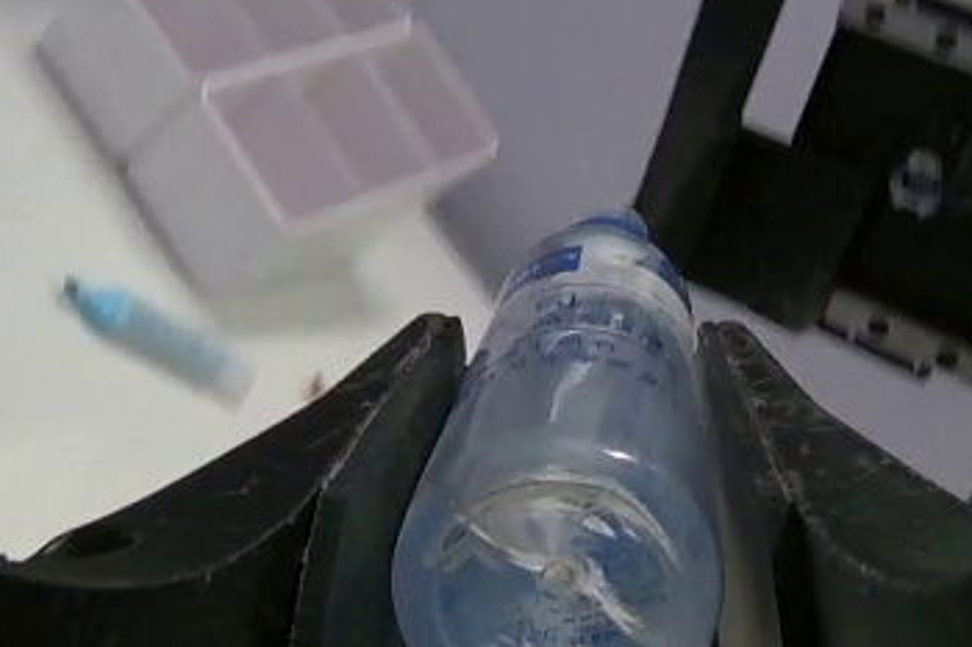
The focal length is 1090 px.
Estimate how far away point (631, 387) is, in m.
0.112
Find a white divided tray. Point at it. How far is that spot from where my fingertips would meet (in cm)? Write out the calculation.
Where the fingertips would meet: pixel (578, 336), depth ≈ 14.9 cm
White divided tray: pixel (290, 159), depth ≈ 60.4 cm
Ahead = object depth - fingertip depth = 60.4 - 14.9 = 45.5 cm
Right of the fingertips ≈ -17.8 cm
Down from the fingertips ≈ -4.9 cm
Distance = √(ahead² + right² + down²) = √(45.5² + (-17.8)² + (-4.9)²) = 49.1 cm
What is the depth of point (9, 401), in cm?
44.7
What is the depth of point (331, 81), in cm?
64.8
